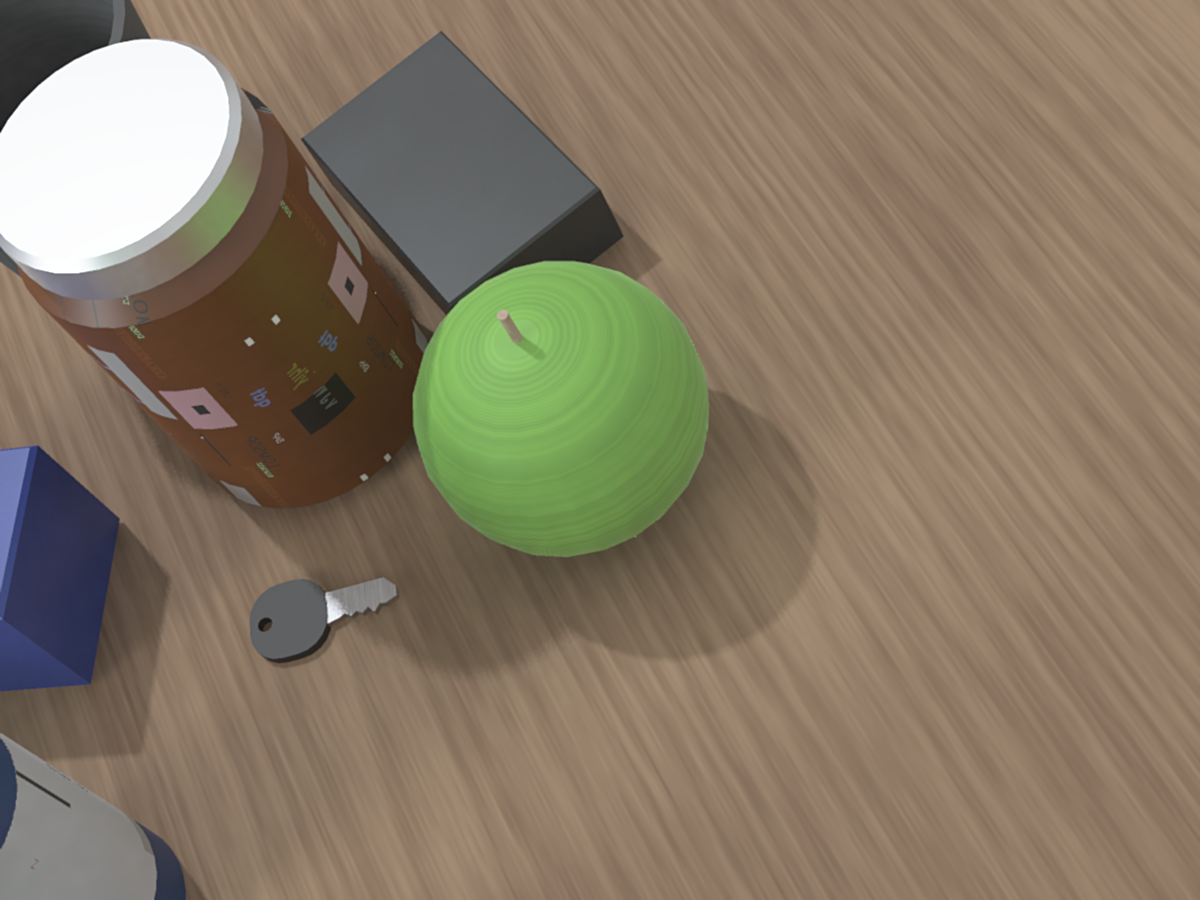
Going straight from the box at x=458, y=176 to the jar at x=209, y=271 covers 10.8 centimeters.
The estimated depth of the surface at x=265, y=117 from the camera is 44.9 centimeters.
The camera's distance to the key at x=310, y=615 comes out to 49.5 centimeters.
